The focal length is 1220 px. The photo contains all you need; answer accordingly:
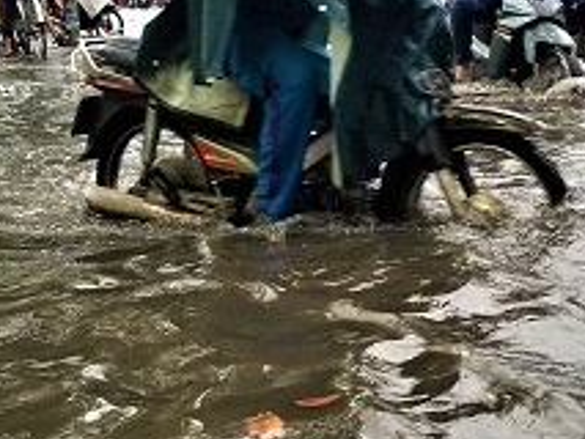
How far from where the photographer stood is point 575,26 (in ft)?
34.0

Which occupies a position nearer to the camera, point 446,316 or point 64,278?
point 446,316

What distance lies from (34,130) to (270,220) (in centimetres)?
374

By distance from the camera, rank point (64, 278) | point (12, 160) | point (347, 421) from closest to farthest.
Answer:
point (347, 421) < point (64, 278) < point (12, 160)

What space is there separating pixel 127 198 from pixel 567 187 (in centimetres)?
171

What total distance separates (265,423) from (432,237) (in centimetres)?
179

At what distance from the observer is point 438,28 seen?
4.00 metres

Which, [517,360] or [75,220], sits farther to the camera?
[75,220]

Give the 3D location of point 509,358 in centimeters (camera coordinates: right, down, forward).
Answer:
(50, 32, 279)

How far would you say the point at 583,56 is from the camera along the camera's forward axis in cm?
945

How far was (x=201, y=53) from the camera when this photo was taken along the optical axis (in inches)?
166

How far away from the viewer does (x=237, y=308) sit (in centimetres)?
338

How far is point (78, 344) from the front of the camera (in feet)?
10.2

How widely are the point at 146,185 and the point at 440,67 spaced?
1.45 meters

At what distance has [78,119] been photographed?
209 inches

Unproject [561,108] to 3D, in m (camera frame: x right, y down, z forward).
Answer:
(1.63, -0.68, 7.34)

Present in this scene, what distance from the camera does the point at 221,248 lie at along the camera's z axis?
4218mm

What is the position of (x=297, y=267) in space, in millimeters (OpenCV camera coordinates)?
(19, 151, 3859)

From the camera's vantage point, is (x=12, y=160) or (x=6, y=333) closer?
(x=6, y=333)

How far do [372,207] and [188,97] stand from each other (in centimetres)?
83

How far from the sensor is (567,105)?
7.43 metres

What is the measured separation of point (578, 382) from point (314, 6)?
1.74 metres

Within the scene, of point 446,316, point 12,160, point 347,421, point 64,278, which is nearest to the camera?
point 347,421
